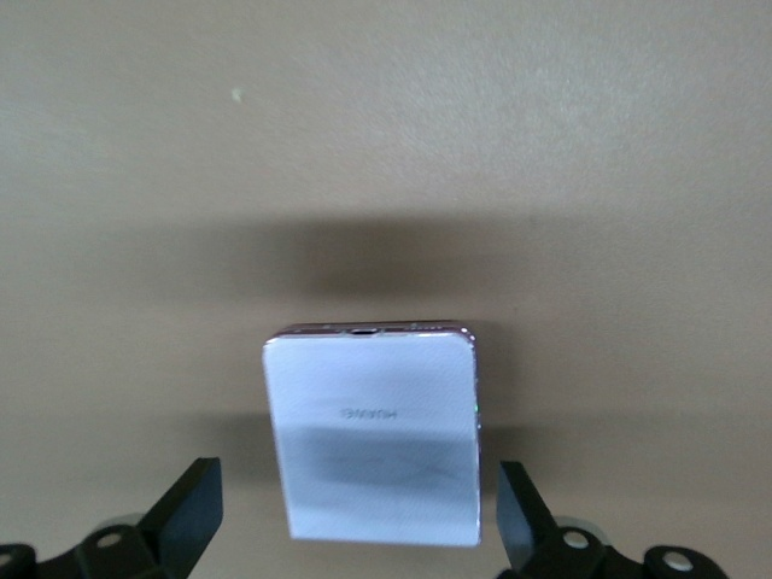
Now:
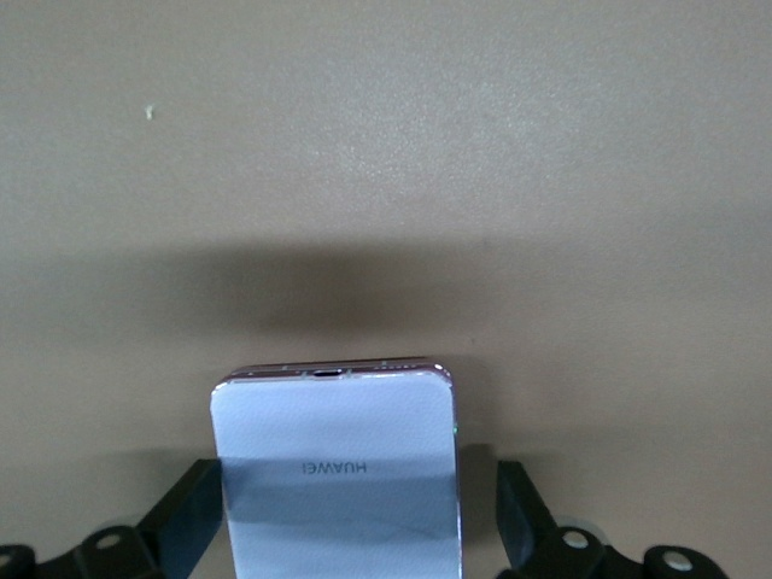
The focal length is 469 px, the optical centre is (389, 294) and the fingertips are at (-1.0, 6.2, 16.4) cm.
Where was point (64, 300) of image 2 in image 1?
[160, 258]
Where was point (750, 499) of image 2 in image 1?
out of view
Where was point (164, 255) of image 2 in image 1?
[245, 220]
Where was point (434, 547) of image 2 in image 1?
[455, 488]
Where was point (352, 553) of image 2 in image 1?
[383, 491]
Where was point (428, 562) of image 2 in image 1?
[451, 506]
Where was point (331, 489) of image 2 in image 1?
[365, 432]
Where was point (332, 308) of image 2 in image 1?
[388, 274]
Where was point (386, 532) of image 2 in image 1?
[413, 471]
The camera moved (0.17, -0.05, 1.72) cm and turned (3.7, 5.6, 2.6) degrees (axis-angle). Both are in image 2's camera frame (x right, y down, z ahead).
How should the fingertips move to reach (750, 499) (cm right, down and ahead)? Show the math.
In image 1: out of view, so can't triangulate
Depth ≈ 16.4 cm
Right of the camera ≈ 12.8 cm
Down from the camera ≈ 7.3 cm
From the fingertips = (right, down, depth) - fingertips = (12.8, 7.3, 16.4) - (-1.0, 6.2, 16.4) = (13.8, 1.1, 0.0) cm
If I closed now, would that point be between the fingertips? no
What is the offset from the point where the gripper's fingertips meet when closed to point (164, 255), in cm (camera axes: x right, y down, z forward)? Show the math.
In image 1: (245, 220)
Lens distortion: small
Without the rotation = (245, 220) rotated by (-3.7, -5.6, -2.6) degrees = (192, 257)
Disparity in x = 192 - 164 = 28 px
Pixels from centre = 192 - 389 = -197 px
Depth = (focal length * move right - pixels from centre * move ahead) / disparity = (469 * 0.17 - (-197) * 1.72) / 28 = (79.73 - (-338.84)) / 28 = 418.57 / 28 = 14.9 cm
Right of the camera = (x - centre x) * depth / focal length = (164 - 389) * 14.9 / 469 = -7.1 cm
Down from the camera = (y - centre y) * depth / focal length = (255 - 294) * 14.9 / 469 = -1.2 cm
From the fingertips = (right, down, depth) - fingertips = (-7.1, -1.2, 14.9) - (-1.0, 6.2, 16.4) = (-6.1, -7.4, -1.5) cm
If I closed now, would that point be between the fingertips? no
